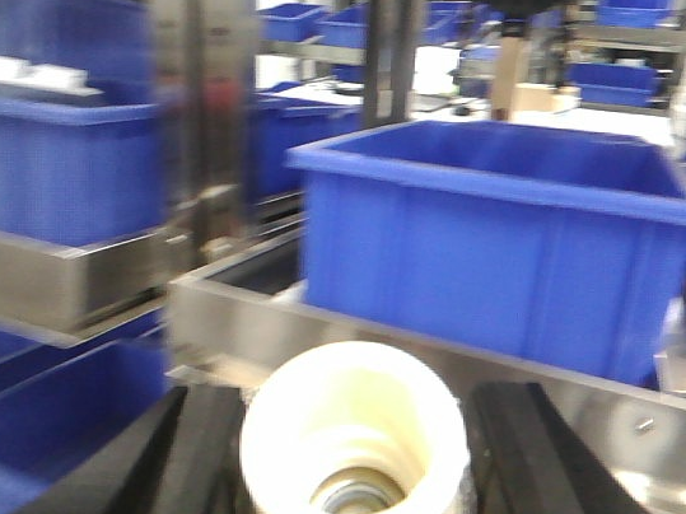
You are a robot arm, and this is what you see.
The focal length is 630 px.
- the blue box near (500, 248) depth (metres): 0.520
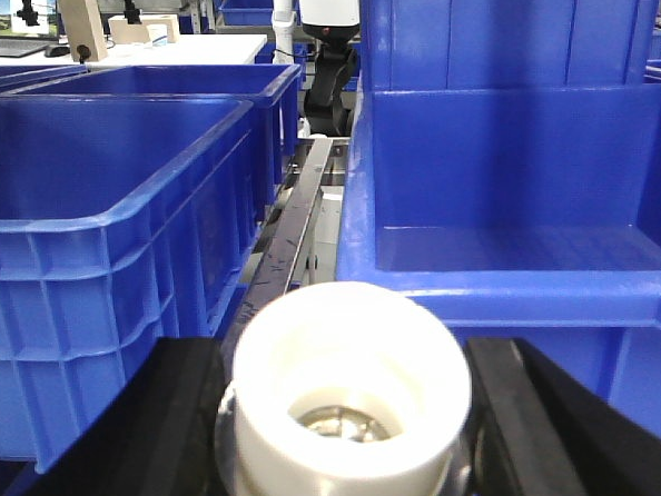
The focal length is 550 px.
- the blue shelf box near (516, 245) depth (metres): 0.606
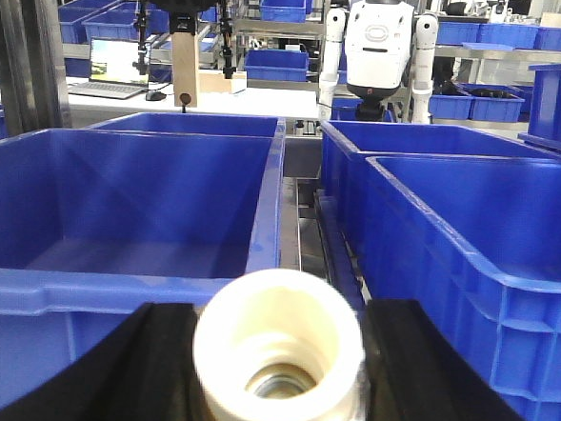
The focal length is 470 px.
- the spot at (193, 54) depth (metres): 1.612
